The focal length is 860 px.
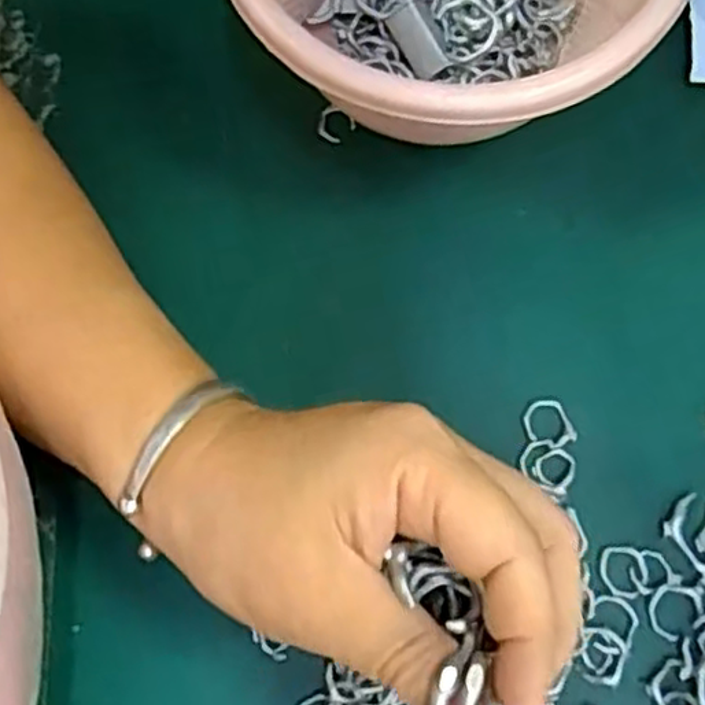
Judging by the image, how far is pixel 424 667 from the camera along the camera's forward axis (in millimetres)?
212

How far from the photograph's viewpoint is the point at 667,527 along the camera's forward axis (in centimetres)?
29.9

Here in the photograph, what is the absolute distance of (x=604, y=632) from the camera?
0.292m

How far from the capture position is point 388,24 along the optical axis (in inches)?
12.32

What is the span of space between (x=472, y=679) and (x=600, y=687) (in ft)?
0.357

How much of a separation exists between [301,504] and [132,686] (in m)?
0.125

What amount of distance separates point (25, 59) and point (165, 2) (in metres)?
0.061

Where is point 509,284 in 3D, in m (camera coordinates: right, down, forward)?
(0.058, -0.025, 0.317)

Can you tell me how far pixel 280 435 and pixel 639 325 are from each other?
156 millimetres

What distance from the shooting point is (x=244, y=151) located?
1.086 feet

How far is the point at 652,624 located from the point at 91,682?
18.6 cm

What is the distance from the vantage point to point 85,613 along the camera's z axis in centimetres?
29.8

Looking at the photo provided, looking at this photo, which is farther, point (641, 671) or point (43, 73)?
point (43, 73)

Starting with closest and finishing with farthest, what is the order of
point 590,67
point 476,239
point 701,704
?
point 590,67 < point 701,704 < point 476,239

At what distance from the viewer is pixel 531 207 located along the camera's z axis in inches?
12.59

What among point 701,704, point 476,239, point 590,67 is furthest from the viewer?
point 476,239

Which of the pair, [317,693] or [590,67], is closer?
[590,67]

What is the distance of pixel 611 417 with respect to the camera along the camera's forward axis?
310 mm

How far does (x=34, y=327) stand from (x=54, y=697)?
0.425ft

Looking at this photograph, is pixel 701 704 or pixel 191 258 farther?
pixel 191 258

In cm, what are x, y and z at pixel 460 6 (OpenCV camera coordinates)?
(4.1, -13.2, 31.6)

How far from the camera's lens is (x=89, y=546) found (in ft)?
0.986

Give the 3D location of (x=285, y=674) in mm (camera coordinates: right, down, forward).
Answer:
(-22, 104, 294)
